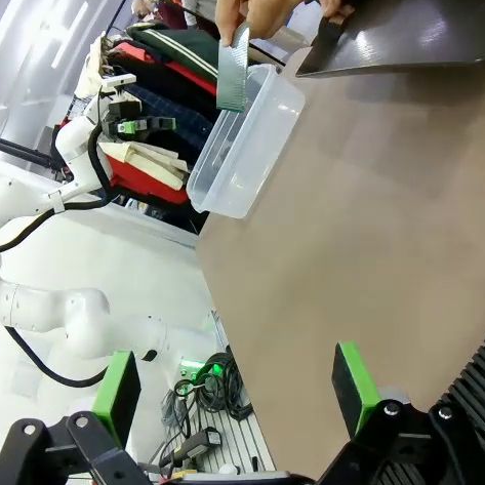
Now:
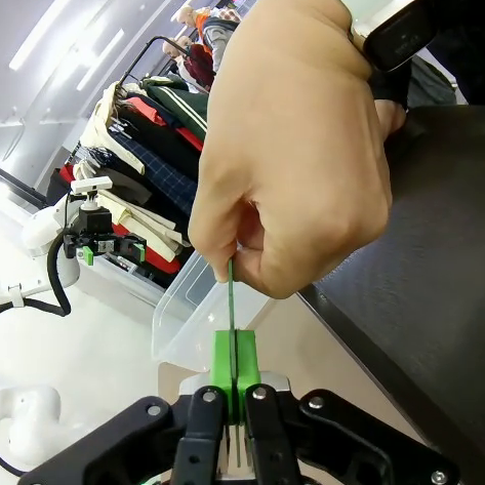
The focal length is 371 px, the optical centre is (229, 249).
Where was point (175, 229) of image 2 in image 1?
[179, 157]
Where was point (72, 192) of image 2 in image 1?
[103, 89]
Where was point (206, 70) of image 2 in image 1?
[177, 21]
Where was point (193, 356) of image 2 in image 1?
[232, 198]
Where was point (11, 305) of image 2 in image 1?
[53, 211]
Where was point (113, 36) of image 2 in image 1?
[79, 8]
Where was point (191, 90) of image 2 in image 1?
[172, 30]
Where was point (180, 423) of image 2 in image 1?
on the gripper
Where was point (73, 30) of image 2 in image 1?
[41, 8]
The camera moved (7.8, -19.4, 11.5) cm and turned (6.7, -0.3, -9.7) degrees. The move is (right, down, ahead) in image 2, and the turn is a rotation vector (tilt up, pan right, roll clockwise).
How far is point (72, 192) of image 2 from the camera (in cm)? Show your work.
In image 1: (103, 89)
Lens distortion: too large to triangulate
Depth: about 64.6 cm
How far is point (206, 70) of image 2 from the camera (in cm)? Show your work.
In image 1: (177, 21)
Lens distortion: too large to triangulate
Depth: about 277.1 cm
